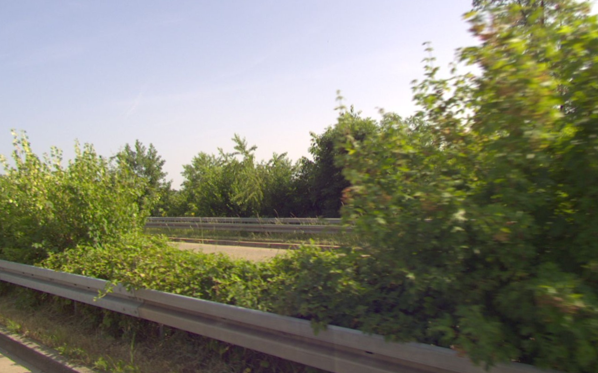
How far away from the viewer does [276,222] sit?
18543 millimetres

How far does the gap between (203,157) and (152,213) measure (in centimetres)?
2828

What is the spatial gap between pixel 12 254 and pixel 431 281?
7949mm

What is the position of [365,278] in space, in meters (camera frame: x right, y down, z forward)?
(1.53, 2.05, 10.59)

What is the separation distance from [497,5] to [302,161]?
818 inches

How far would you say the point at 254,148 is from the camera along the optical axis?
24.3 meters

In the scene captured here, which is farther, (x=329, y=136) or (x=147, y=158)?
(x=147, y=158)

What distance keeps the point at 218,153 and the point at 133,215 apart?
65.0ft

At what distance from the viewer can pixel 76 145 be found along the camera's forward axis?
268 inches

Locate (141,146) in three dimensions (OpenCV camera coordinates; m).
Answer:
(-12.11, -2.94, 35.82)

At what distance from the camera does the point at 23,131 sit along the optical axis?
635 centimetres

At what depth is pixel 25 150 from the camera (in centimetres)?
585

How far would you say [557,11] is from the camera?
1.36 meters

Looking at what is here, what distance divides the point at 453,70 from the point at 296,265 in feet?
34.9

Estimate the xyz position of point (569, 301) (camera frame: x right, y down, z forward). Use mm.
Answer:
(977, 404, 1672)

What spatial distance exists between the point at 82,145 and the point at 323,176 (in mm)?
13585

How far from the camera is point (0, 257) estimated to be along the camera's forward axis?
709 cm

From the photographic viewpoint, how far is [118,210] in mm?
6488

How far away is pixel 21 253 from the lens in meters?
6.40

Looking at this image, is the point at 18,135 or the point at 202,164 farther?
the point at 202,164

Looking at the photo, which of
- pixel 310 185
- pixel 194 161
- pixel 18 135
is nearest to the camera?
pixel 18 135

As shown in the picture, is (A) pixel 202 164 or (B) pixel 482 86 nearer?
(B) pixel 482 86

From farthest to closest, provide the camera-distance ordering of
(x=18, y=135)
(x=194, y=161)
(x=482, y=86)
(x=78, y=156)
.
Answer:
1. (x=194, y=161)
2. (x=78, y=156)
3. (x=18, y=135)
4. (x=482, y=86)
